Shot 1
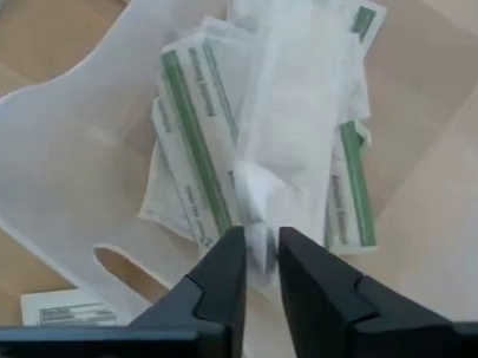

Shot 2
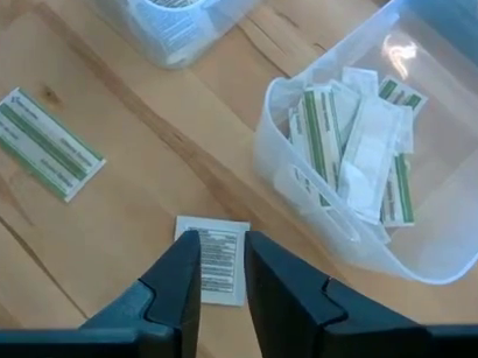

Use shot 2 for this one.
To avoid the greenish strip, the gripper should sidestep right.
